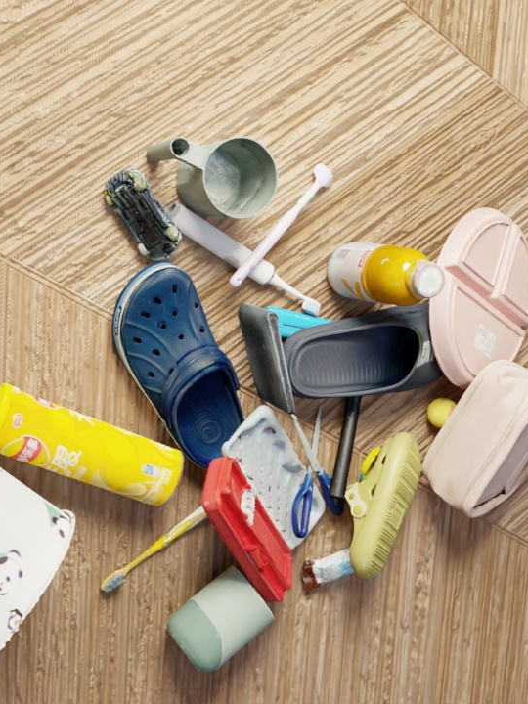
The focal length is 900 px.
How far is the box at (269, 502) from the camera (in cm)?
104.3
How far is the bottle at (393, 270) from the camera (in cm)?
101.7
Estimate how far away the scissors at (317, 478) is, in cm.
108.7
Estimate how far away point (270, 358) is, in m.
1.013
